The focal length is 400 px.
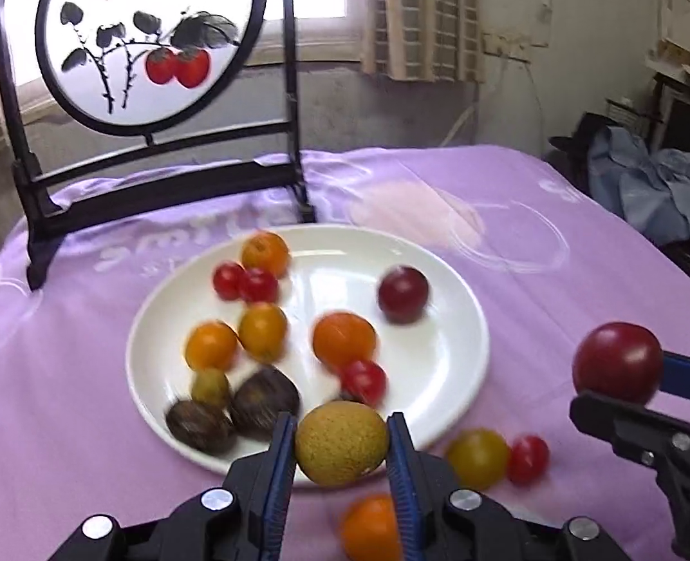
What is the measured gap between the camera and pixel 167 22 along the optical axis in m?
0.319

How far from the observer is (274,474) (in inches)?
3.39

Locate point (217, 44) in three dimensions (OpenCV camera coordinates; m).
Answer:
(-0.126, -0.243, 0.337)

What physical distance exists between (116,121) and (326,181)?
0.288 m

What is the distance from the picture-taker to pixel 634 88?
3.782ft

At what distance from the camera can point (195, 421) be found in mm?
187

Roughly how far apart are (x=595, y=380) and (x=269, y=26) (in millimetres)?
1090

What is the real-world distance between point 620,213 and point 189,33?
3.532 feet

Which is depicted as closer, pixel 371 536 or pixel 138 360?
pixel 371 536

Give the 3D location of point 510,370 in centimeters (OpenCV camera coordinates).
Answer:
(12.4, 6.4, 27.3)

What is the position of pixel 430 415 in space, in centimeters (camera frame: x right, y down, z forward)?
(5.2, 8.1, 22.7)

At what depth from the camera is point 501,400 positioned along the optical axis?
25.0 centimetres

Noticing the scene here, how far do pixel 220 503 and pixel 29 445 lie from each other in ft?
0.816

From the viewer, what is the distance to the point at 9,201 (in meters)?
0.847

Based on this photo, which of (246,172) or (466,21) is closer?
(246,172)

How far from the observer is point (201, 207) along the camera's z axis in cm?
48.1

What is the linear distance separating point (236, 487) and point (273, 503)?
0.037 ft

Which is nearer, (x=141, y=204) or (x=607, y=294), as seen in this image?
(x=607, y=294)

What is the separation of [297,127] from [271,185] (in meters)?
0.078

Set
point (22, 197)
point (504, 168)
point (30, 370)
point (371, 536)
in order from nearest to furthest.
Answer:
1. point (371, 536)
2. point (30, 370)
3. point (22, 197)
4. point (504, 168)

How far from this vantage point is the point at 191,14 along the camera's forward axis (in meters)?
0.316

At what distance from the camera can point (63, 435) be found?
0.694 ft

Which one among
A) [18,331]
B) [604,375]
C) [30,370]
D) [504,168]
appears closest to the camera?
[604,375]
